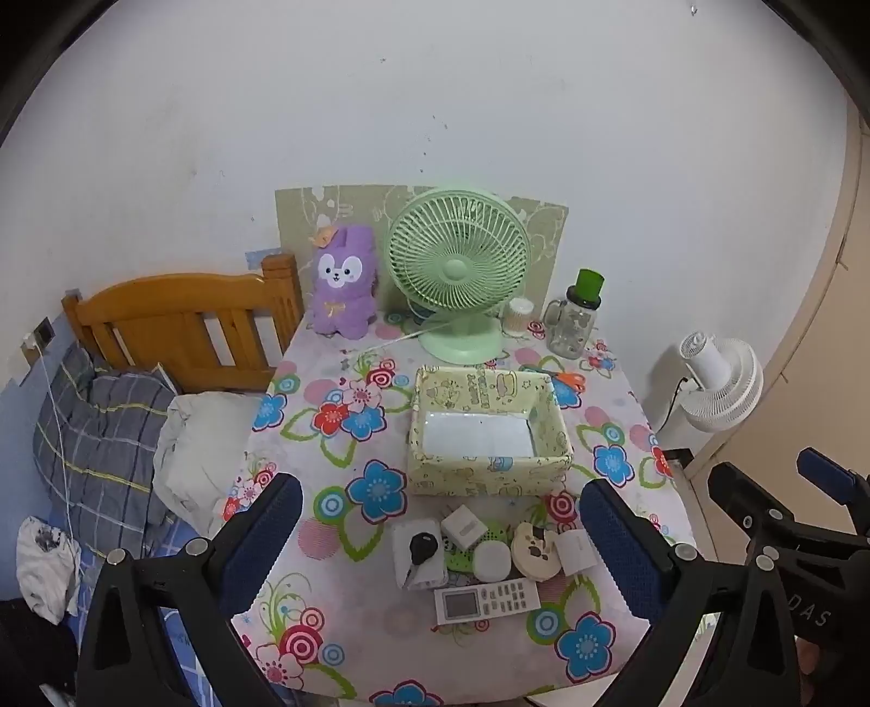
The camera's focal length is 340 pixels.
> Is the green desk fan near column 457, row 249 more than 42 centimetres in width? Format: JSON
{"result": false}
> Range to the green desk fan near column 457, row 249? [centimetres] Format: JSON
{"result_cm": 42.9}
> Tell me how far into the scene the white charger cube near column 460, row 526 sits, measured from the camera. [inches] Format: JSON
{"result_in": 14.6}
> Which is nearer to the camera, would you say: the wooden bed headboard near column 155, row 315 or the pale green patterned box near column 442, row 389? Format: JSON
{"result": "pale green patterned box"}
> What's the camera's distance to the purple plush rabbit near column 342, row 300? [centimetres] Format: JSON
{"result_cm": 60.7}
